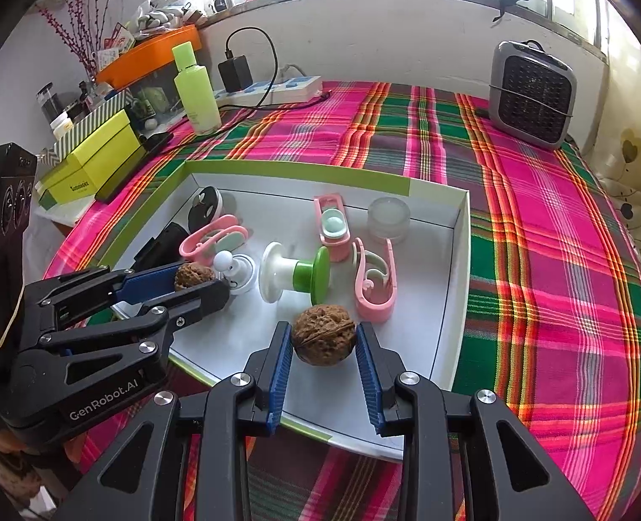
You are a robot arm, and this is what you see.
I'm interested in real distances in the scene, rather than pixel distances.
Can you measure point column 256, row 223 to point column 461, row 328?
=> About 157 millimetres apart.
How far does the camera sit from point column 461, row 328?
=> The depth is 92 millimetres.
When you look at this picture and think about how far things are from the camera, which would you say is nearer, point column 351, row 439 or point column 256, row 223?
=> Point column 351, row 439 is closer.
What's the distance to point column 418, row 155 from the camera position?
=> Its depth is about 221 millimetres.
For point column 467, row 124 and point column 362, row 307, how much farther from the camera is the first?
=> Just about 138 millimetres.
Checking: how far is point column 207, row 397 from my camera right now?
=> Its depth is about 69 millimetres.
How far off is point column 351, row 439 from point column 362, row 307?
=> Somewhere around 66 millimetres.
